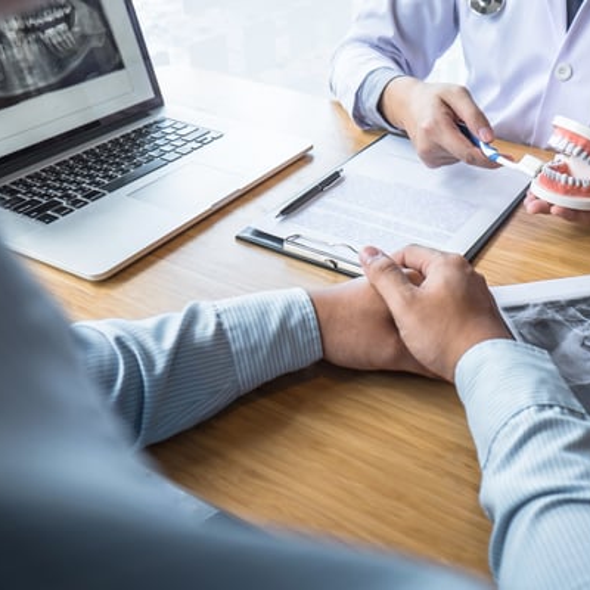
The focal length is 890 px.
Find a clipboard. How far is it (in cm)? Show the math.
Pixel: (390, 208)
Opposite edges: (236, 235), (525, 188)
Apparent size = √((525 - 236)² + (235 - 188)²) = 293 px
True size ≈ 27.6 cm
Distance = focal length × true size / apparent size = 890 × 27.6 / 293 = 83.8 cm
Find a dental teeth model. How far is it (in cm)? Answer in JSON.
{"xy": [580, 167], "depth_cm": 83.1}
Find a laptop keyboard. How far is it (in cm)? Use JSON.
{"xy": [99, 168], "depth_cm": 86.2}
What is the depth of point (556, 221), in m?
0.845
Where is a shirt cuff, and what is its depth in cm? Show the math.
Pixel: (509, 387)
Opposite edges: (457, 393), (567, 384)
Apparent size = √((567 - 457)² + (393 - 384)²) = 110 px
True size ≈ 7.7 cm
Distance = focal length × true size / apparent size = 890 × 7.7 / 110 = 62.3 cm
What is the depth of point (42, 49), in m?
0.858
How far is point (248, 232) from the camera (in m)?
0.806
